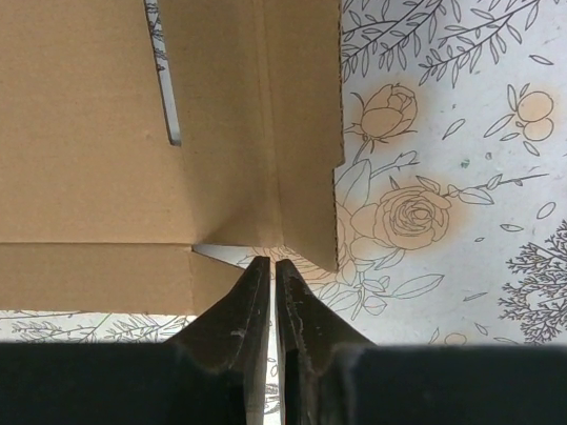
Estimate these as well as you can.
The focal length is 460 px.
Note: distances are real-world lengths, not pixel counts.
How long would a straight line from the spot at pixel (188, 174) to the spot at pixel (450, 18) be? around 98 mm
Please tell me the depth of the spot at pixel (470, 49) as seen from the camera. around 136 mm
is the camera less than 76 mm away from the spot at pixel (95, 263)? no
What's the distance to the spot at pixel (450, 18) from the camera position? around 132 mm
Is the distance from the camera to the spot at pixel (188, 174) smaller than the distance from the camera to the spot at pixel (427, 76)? no
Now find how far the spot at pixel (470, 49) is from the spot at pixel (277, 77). around 58 mm
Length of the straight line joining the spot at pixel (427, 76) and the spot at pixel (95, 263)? around 145 mm
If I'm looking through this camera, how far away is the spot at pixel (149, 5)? around 138 mm
